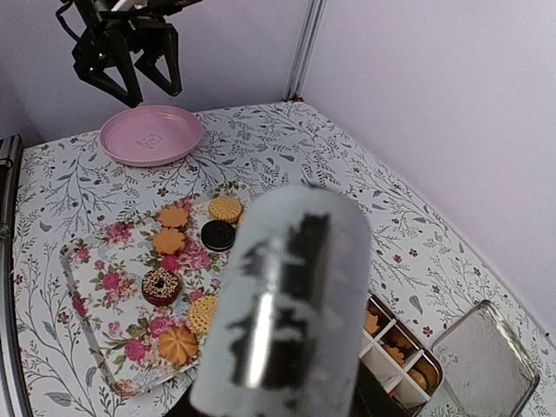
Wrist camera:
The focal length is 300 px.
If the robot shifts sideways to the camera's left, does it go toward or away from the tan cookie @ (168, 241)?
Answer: toward
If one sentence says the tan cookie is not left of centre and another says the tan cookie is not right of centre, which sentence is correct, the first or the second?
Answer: the second
